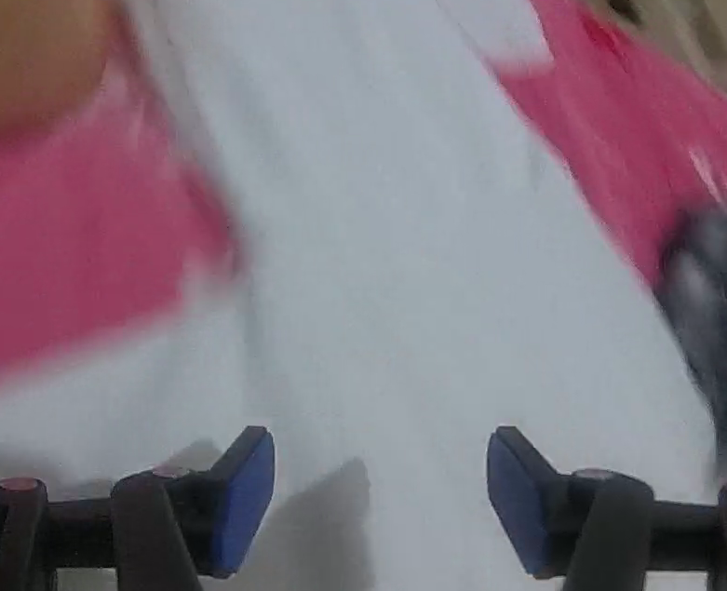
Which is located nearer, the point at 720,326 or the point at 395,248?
the point at 395,248

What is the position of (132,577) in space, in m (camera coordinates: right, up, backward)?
(-0.027, -0.033, -0.074)

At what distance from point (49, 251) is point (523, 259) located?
0.20 m

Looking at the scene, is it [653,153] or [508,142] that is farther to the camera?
[653,153]

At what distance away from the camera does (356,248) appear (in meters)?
0.26

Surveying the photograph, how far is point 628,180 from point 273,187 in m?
0.26

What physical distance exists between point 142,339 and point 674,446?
26.4 cm

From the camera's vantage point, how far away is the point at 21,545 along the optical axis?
0.08 m

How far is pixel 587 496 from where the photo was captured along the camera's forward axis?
0.10m

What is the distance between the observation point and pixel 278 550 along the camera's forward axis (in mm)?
199

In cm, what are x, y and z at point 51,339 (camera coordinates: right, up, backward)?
(-9.3, -1.3, -19.2)

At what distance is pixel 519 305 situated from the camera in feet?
0.97

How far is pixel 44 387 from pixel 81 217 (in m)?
0.06

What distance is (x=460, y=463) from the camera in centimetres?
25.0

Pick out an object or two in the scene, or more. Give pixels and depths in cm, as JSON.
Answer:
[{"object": "white T-shirt", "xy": [378, 201], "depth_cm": 27.0}]

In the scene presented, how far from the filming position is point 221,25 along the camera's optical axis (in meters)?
0.25

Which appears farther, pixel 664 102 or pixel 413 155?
pixel 664 102

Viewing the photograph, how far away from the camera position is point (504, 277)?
0.975 feet
